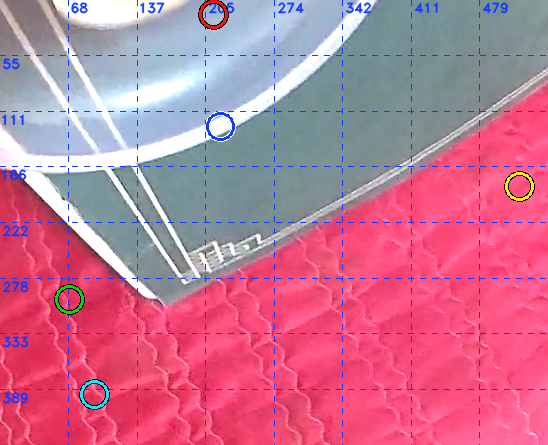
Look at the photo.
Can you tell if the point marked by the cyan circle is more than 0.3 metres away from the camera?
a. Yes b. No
a.
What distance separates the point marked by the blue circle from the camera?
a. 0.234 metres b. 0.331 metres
a.
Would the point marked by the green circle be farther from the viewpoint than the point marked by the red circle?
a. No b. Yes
b.
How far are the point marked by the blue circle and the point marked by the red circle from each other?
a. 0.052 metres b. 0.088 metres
a.
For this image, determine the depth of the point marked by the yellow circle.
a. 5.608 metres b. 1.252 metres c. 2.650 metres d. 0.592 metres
d.
